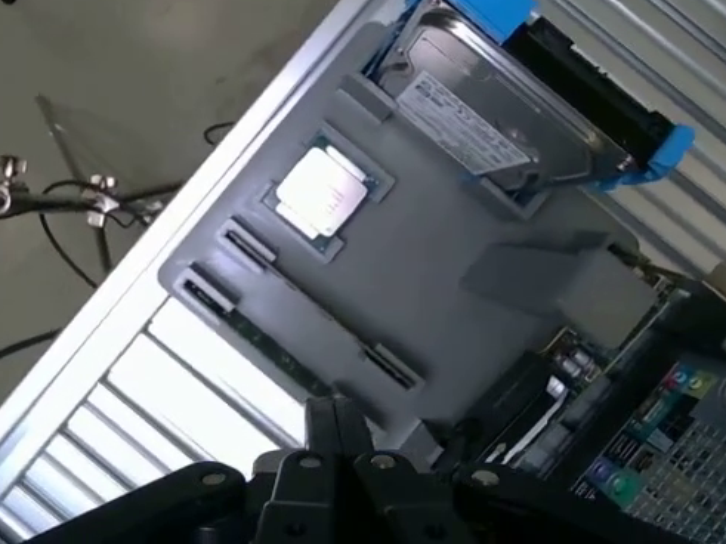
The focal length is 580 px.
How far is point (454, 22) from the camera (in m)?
0.210
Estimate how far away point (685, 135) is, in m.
0.194
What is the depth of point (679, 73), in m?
0.363
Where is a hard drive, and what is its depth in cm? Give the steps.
Location: (456, 83)
Edge pixels: (398, 38), (573, 184)
Apparent size = √((573 - 398)² + (184 - 38)²) = 228 px
True size ≈ 9.8 cm
Distance = focal length · true size / apparent size = 580 · 9.8 / 228 = 24.9 cm
